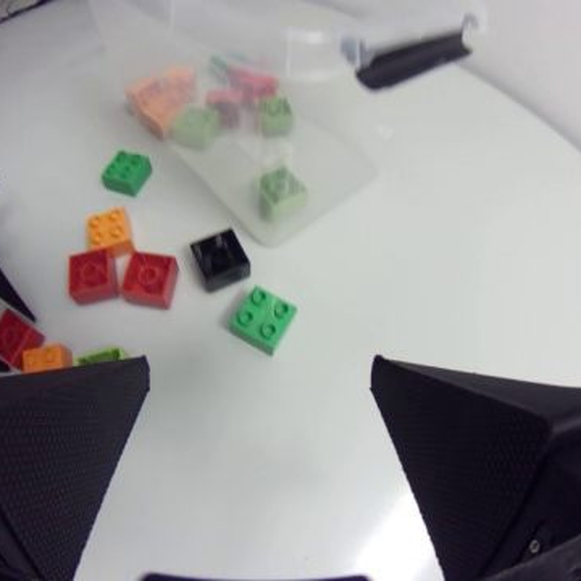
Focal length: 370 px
Q: How wide does the hand have to open to take the green brick near 265,317? Measure in mm. Digits only.
A: 34
Q: How far apart, point to point, are the black brick near 220,255 and the green brick near 265,317? Measure in mm. Digits only.
A: 54
